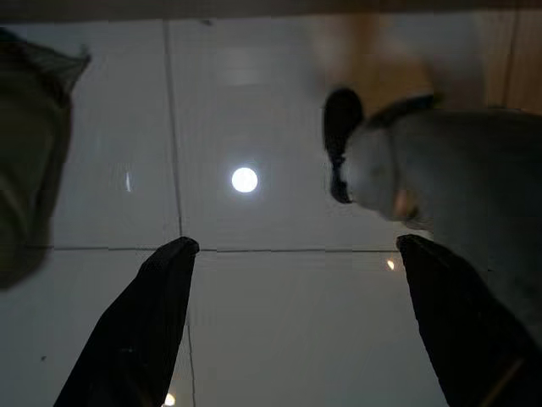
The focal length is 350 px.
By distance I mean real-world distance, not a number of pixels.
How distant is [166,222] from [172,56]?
316 millimetres

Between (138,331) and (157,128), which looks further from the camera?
(157,128)

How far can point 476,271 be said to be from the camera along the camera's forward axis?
0.08 metres

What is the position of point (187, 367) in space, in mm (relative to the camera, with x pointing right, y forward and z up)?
(-191, 763, -376)

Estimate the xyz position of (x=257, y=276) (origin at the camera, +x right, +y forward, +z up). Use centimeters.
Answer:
(-3.1, 70.8, -15.8)

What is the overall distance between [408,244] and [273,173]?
0.56 meters

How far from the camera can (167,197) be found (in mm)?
680

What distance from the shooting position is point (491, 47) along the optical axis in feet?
1.95

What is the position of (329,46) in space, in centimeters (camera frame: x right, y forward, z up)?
(10.0, 60.4, 27.3)

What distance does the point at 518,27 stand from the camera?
0.58 meters

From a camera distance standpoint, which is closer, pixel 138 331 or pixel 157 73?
pixel 138 331

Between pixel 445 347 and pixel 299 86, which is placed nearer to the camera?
pixel 445 347

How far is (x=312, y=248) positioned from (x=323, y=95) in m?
0.29

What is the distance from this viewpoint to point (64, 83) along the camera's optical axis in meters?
0.63

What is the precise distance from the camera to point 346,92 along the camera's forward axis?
611mm

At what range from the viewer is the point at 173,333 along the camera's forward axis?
0.09 metres

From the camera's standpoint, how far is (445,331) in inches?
3.24

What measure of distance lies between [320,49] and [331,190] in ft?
0.82

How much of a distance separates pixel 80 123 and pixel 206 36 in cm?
29.1

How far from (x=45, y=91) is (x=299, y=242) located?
53.9 centimetres

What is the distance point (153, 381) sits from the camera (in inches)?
2.88
